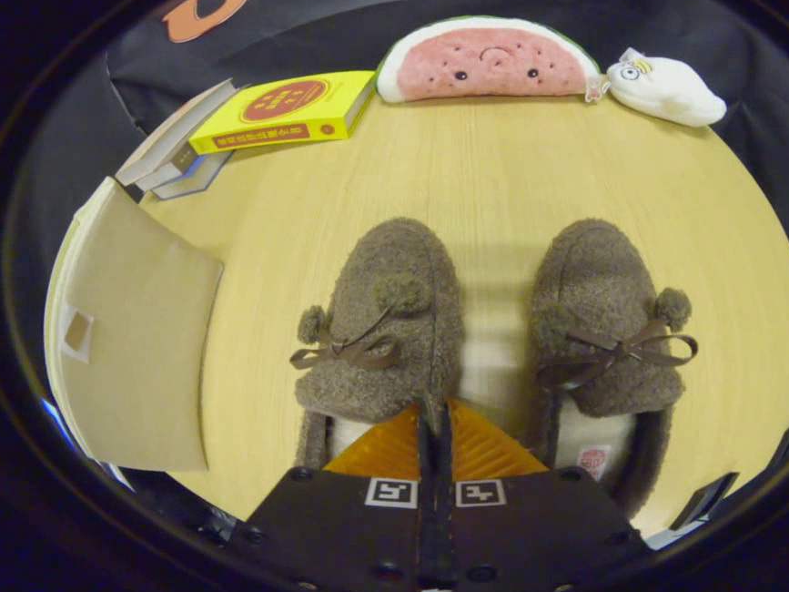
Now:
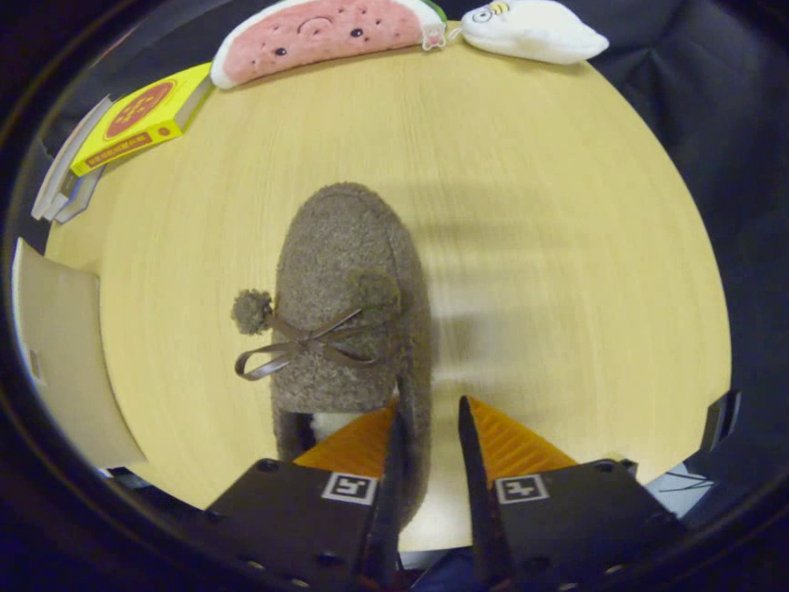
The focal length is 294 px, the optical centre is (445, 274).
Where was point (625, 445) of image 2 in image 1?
[738, 458]
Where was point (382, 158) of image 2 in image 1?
[586, 200]
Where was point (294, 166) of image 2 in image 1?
[501, 192]
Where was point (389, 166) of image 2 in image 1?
[594, 208]
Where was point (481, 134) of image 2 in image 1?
[654, 189]
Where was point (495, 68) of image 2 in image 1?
[642, 127]
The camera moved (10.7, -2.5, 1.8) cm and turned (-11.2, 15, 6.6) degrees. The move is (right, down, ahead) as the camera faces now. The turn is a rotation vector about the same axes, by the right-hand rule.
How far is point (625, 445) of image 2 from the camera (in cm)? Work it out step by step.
Same point in image 1: (738, 458)
Lens distortion: too large to triangulate
Estimated depth ≈ 16.9 cm
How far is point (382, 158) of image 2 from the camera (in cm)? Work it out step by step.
Same point in image 1: (586, 200)
Lens distortion: too large to triangulate
Estimated depth ≈ 22.8 cm
